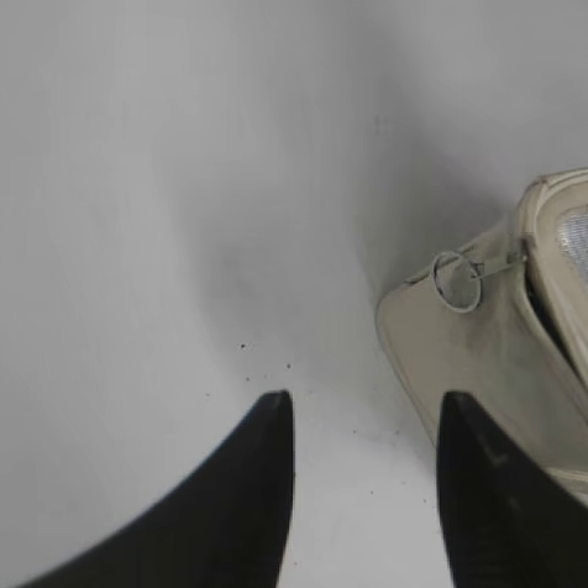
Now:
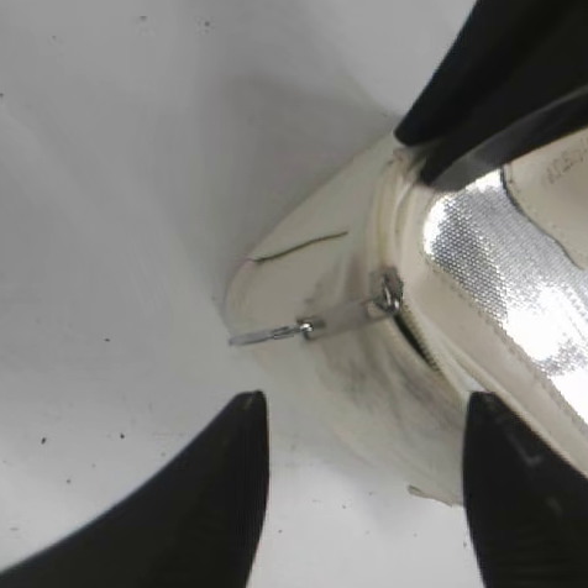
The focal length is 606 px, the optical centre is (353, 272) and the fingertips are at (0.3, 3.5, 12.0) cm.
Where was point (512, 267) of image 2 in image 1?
out of view
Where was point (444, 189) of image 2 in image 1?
[576, 208]
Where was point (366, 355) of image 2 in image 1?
[492, 302]
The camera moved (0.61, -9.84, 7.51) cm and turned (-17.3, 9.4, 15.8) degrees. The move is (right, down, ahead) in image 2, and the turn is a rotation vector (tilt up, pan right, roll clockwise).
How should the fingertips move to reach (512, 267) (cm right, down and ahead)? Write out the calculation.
Match in image 1: out of view, so can't triangulate
Depth by eye ~ 17.9 cm
Right of the camera = (x - centre x) * depth / focal length = (512 - 353) * 17.9 / 606 = 4.7 cm
Down from the camera = (y - centre y) * depth / focal length = (267 - 272) * 17.9 / 606 = -0.1 cm
From the fingertips = (right, down, depth) - fingertips = (4.7, -0.1, 17.9) - (0.3, 3.5, 12.0) = (4.4, -3.6, 5.9) cm
Between the fingers? no
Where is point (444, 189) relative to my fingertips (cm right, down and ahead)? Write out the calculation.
Match in image 1: (576, 208)
Lens distortion: small
Without the rotation = (576, 208) rotated by (17.3, -9.4, -15.8) degrees = (432, -30)
Shift in y = -30 - 189 = -219 px
Pixels from centre = -30 - 272 = -302 px
Depth = (focal length * move down - pixels from centre * move ahead) / shift = (606 * (-9.84) - (-302) * 7.51) / (-219) = (-5963.04 - (-2268.02)) / (-219) = -3695.02 / (-219) = 16.9 cm
Right of the camera = (x - centre x) * depth / focal length = (444 - 353) * 16.9 / 606 = 2.5 cm
Down from the camera = (y - centre y) * depth / focal length = (189 - 272) * 16.9 / 606 = -2.3 cm
From the fingertips = (right, down, depth) - fingertips = (2.5, -2.3, 16.9) - (0.3, 3.5, 12.0) = (2.2, -5.8, 4.9) cm
Between the fingers? no
